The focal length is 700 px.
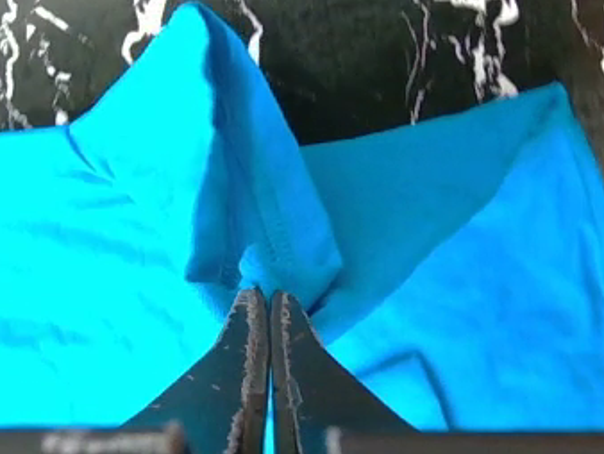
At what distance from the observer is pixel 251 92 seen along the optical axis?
0.249 m

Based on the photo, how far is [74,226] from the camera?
308 mm

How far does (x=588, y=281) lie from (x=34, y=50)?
0.251 meters

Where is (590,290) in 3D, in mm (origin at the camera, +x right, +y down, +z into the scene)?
(108, 24, 266)

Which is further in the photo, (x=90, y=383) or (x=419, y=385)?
(x=90, y=383)

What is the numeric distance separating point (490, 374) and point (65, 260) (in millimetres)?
190

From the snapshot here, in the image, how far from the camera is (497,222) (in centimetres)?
26.8

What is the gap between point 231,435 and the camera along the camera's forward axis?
7.6 centimetres

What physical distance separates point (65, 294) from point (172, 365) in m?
0.060

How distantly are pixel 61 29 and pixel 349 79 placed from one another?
130mm

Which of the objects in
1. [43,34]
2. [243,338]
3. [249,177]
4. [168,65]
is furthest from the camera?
[43,34]

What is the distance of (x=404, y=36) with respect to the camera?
271 mm

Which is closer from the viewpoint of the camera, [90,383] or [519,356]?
[519,356]

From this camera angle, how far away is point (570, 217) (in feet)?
0.863

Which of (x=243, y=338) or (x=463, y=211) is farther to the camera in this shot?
(x=463, y=211)

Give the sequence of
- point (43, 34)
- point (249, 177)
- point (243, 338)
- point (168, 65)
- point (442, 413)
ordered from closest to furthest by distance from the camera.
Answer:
point (243, 338) → point (249, 177) → point (168, 65) → point (442, 413) → point (43, 34)

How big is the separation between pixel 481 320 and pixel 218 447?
22.2cm

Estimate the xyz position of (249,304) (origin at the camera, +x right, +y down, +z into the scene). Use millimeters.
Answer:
(-10, 15, 132)

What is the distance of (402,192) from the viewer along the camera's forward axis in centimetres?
26.7

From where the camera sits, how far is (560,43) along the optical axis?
259mm

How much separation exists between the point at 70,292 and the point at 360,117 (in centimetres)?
15.2

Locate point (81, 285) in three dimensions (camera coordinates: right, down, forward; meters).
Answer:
(-0.100, 0.026, 0.314)

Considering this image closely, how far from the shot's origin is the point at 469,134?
0.265 meters
